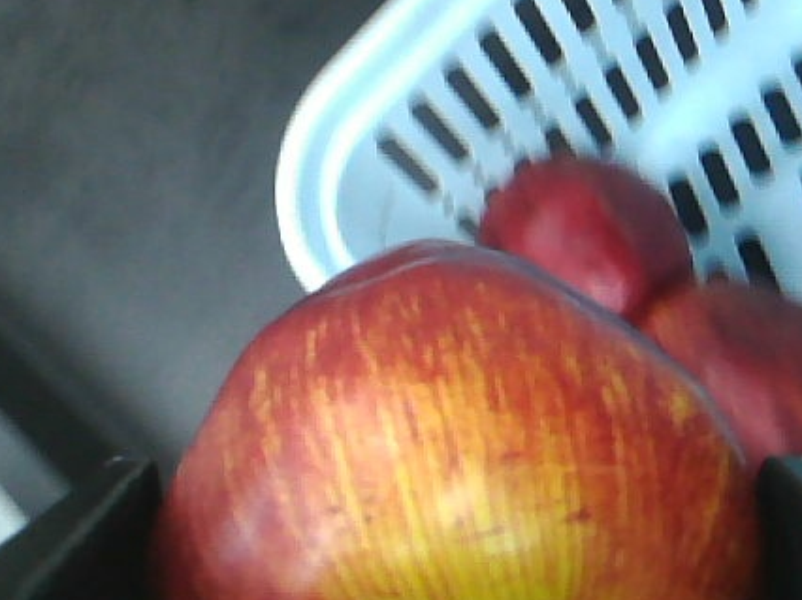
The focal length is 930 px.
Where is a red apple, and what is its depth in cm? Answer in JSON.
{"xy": [460, 523], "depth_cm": 9.2}
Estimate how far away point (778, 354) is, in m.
0.285
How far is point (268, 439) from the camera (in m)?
0.099
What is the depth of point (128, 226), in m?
0.510
